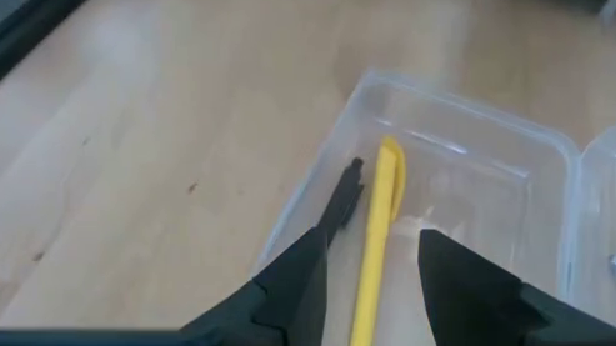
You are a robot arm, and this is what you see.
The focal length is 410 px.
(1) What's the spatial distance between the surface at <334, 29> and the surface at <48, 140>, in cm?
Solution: Roughly 20.4 cm in a straight line.
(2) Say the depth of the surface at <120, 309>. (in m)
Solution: About 0.187 m.
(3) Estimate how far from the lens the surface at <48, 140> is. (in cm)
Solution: Around 24.0 cm.
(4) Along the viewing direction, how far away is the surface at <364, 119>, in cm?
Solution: The depth is 26.1 cm.
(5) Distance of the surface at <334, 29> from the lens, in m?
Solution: 0.313 m or so.
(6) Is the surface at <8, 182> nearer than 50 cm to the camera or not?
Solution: yes
